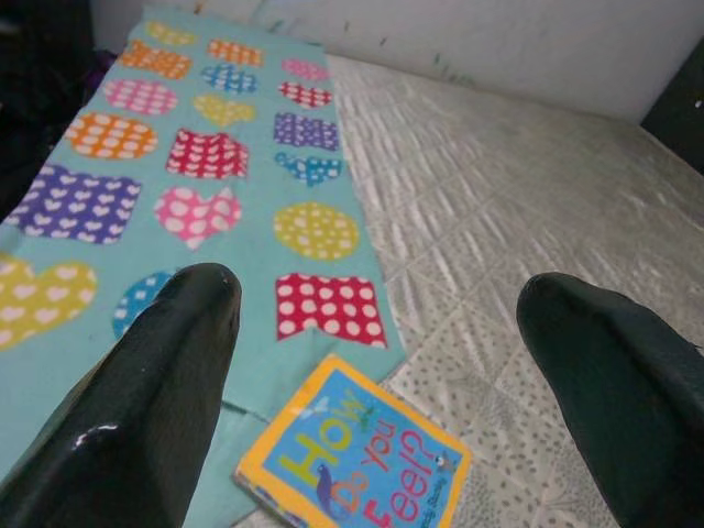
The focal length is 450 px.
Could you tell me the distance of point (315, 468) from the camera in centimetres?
38.9

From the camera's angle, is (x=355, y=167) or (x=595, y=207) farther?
(x=595, y=207)

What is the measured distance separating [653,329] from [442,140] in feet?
3.351

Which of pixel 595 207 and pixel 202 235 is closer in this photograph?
pixel 202 235

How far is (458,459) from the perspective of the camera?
444mm

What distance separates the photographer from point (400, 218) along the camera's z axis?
740 millimetres

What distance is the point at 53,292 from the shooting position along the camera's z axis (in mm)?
459

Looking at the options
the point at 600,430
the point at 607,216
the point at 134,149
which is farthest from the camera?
the point at 607,216

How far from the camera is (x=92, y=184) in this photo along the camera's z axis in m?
0.591

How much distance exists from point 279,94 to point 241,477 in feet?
2.687

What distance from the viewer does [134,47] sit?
0.912 metres

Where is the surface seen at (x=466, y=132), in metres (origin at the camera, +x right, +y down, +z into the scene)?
(0.272, -0.332, 1.116)

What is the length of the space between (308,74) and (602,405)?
1.143 m

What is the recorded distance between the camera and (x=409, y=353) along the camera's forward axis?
0.534 meters

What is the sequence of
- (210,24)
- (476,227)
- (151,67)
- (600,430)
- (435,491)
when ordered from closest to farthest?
(600,430) < (435,491) < (476,227) < (151,67) < (210,24)

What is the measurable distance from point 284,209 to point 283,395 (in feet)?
1.041

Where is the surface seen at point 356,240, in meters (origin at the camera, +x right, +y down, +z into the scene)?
(-0.001, -0.037, 0.661)

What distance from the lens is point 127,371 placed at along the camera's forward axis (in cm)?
6.2

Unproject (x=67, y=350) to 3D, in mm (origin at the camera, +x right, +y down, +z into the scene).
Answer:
(-273, 80, 418)

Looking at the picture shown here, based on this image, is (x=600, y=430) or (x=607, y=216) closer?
(x=600, y=430)

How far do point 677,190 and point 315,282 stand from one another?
1178mm

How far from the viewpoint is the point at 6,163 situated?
92.5 centimetres

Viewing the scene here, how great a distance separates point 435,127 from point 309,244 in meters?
0.606
